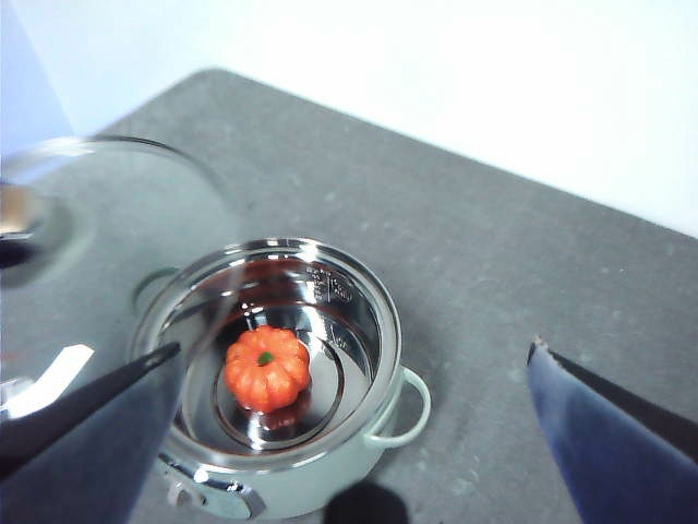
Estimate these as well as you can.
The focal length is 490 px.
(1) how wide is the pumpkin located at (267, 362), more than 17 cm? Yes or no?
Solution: No
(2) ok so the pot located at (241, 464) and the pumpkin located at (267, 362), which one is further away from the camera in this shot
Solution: The pumpkin
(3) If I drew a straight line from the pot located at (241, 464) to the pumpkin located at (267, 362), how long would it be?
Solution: 97 mm
